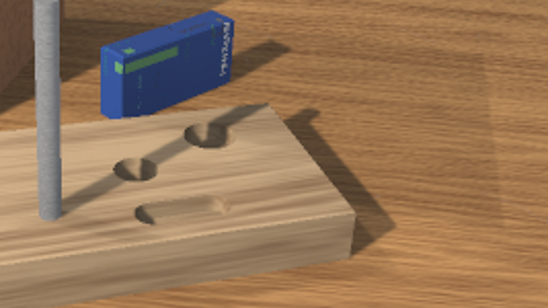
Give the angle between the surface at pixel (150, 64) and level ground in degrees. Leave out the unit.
90
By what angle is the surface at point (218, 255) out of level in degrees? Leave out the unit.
90
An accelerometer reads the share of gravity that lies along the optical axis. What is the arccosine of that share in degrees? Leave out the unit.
59
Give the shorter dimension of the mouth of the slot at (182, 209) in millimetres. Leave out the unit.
11
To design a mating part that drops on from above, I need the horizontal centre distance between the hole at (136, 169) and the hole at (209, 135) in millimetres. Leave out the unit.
32
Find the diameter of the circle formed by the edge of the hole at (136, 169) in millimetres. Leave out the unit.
14
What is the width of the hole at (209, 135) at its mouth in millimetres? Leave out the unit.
17
